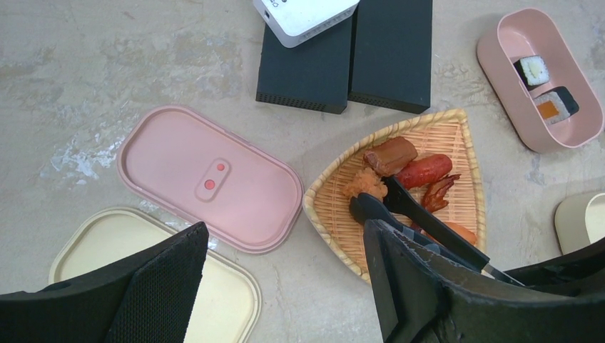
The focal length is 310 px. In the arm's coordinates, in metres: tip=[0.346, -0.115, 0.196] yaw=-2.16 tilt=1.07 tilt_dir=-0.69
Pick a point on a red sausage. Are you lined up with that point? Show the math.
Red sausage: at (425, 171)
Spot straight below the gripper: (267, 235)
Gap right in the picture ≈ 0.166 m
Gap up in the picture ≈ 0.068 m
Picture right, in the arm's axes = (cos(yaw), sin(yaw)) = (cos(-2.16), sin(-2.16)) = (-0.556, -0.831)
Picture up, in the arm's axes = (-sin(yaw), cos(yaw)) = (0.831, -0.556)
Move = gap right × picture right + gap up × picture up = 0.166 × (-0.556, -0.831) + 0.068 × (0.831, -0.556) = (-0.036, -0.176) m
New position = tip + move = (0.346, -0.115) + (-0.036, -0.176) = (0.310, -0.291) m
Distance to move = √((-0.036)² + (-0.176)²) = 0.180 m
Lined up (within 0.02 m)? 0.180 ≥ 0.02, so no
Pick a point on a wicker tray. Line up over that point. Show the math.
Wicker tray: at (437, 132)
Spot straight below the gripper: (267, 235)
Gap right in the picture ≈ 0.190 m
Gap up in the picture ≈ 0.116 m
Picture right, in the arm's axes = (cos(yaw), sin(yaw)) = (cos(-2.16), sin(-2.16)) = (-0.556, -0.831)
Picture up, in the arm's axes = (-sin(yaw), cos(yaw)) = (0.831, -0.556)
Move = gap right × picture right + gap up × picture up = 0.190 × (-0.556, -0.831) + 0.116 × (0.831, -0.556) = (-0.009, -0.222) m
New position = tip + move = (0.346, -0.115) + (-0.009, -0.222) = (0.337, -0.337) m
Distance to move = √((-0.009)² + (-0.222)²) = 0.222 m
Lined up before the move (within 0.02 m)? 0.222 ≥ 0.02, so no
